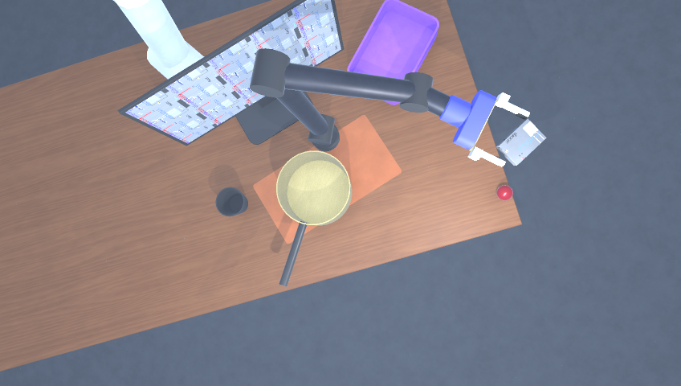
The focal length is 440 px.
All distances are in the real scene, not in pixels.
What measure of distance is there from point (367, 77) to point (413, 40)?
49.1 centimetres

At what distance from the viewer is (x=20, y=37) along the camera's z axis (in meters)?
2.237

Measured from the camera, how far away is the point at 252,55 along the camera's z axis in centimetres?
100.3

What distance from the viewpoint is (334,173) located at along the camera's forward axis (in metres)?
1.279

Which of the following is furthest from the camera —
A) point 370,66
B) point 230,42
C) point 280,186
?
point 370,66

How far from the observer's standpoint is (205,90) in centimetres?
103.0

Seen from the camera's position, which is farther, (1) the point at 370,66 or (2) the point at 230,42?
(1) the point at 370,66

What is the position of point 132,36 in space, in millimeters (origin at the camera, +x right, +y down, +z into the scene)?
(-1036, -777, 2179)

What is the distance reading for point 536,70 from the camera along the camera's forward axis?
77.73 inches

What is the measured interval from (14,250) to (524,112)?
1500 mm

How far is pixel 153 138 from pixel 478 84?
4.598 ft

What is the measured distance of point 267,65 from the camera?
78.9 cm

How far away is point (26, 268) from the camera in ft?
4.397

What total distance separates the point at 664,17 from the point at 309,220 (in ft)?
6.168

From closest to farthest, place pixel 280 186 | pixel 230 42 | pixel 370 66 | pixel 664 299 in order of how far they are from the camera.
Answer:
1. pixel 230 42
2. pixel 280 186
3. pixel 370 66
4. pixel 664 299

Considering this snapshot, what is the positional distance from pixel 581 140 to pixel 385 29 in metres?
1.138

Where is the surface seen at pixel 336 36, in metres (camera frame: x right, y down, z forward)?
(-0.009, -0.407, 1.142)

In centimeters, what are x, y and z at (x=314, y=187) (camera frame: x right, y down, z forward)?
(-7.6, -1.5, 127.9)

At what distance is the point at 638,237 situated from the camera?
1858 mm

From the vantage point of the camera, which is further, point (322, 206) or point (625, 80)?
point (625, 80)

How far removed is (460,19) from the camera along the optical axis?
2.032m

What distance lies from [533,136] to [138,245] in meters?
1.123
